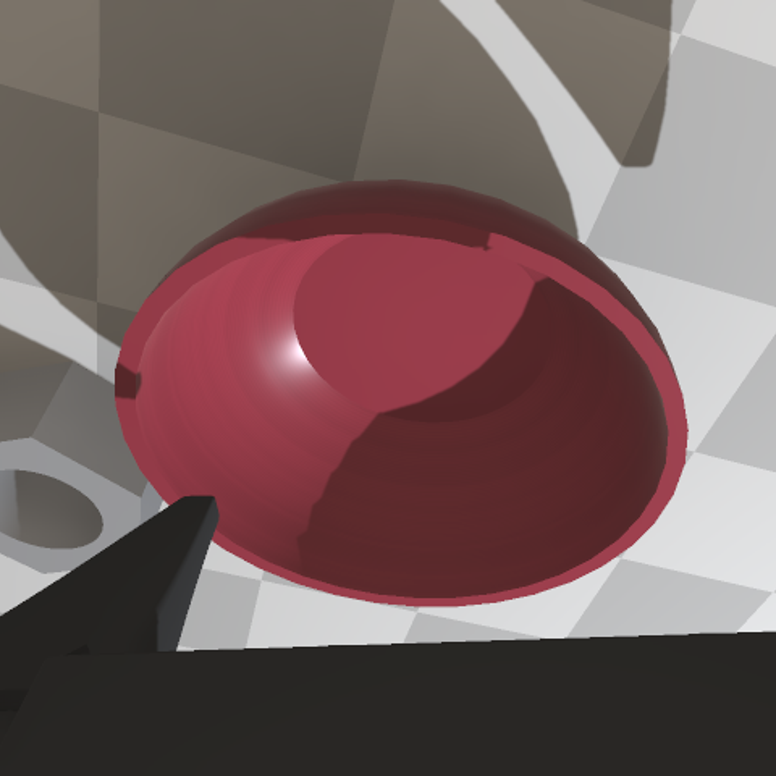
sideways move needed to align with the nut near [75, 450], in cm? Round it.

8 cm left

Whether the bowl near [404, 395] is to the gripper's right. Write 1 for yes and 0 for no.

0

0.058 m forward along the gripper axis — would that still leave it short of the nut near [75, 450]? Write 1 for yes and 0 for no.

0

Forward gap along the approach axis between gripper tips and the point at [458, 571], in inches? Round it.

1 in

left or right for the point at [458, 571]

left

